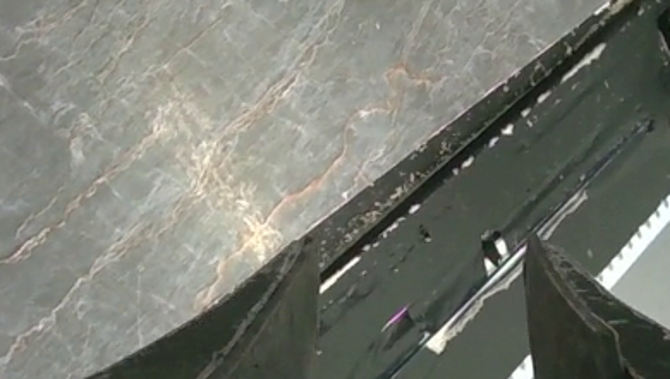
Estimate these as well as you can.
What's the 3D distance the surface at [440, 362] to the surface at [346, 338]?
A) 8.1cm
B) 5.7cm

B

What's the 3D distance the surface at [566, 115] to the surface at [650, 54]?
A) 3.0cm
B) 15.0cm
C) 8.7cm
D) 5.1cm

C

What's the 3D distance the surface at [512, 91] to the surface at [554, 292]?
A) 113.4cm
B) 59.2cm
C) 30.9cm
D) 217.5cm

C

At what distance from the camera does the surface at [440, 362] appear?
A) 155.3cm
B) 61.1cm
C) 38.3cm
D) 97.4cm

C

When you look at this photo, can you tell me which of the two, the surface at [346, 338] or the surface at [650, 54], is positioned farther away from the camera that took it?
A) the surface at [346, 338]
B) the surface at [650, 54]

B

